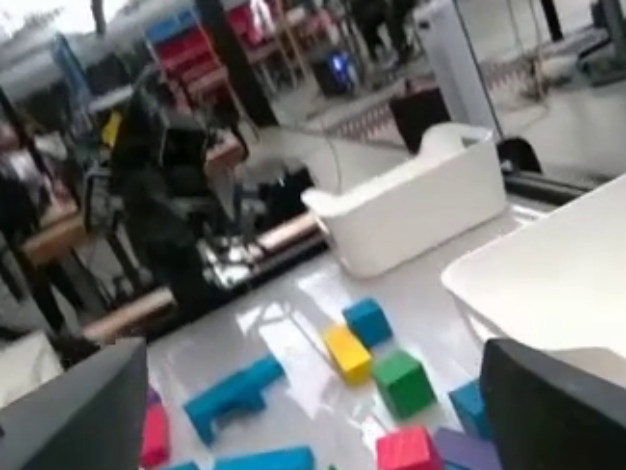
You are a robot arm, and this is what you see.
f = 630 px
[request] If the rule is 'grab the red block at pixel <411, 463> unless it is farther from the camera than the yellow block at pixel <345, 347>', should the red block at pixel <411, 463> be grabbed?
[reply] yes
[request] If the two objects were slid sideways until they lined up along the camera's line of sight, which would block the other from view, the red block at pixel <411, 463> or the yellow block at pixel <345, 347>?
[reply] the red block
